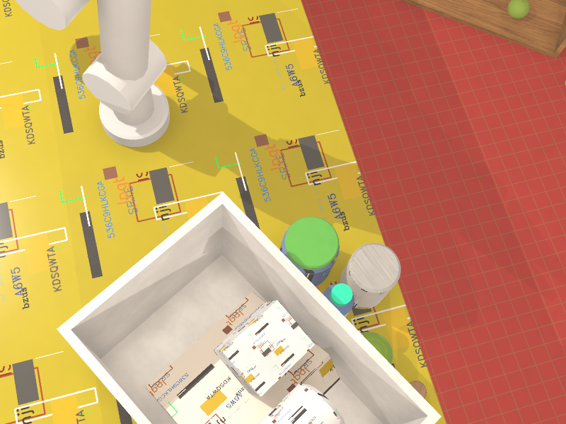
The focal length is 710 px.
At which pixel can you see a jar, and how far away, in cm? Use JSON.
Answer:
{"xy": [311, 247], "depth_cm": 100.3}

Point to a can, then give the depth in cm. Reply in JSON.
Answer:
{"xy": [371, 274], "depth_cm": 99.6}

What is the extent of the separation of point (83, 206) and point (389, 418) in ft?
1.847

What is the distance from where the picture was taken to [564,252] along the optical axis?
6.203 feet

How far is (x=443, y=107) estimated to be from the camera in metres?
2.019

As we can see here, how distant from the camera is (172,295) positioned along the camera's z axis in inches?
41.81

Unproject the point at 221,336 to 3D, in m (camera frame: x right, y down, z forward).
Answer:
(-0.085, 0.173, 0.987)

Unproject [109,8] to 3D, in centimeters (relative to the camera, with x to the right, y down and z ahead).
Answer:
(-20.4, -23.9, 83.2)

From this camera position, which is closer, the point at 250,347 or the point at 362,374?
the point at 250,347

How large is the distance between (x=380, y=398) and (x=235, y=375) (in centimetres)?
19.9

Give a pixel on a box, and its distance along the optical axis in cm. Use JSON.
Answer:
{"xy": [264, 348], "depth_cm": 87.1}

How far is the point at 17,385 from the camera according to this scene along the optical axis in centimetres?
100.9

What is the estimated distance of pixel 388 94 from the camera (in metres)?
2.020

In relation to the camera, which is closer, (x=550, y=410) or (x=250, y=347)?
(x=250, y=347)

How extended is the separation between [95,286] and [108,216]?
11.4 cm

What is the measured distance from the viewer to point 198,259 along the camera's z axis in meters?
1.017

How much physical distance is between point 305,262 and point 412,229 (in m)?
0.938

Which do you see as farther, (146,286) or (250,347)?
(146,286)

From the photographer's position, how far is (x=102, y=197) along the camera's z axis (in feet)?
3.674

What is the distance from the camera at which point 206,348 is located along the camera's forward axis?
979 millimetres
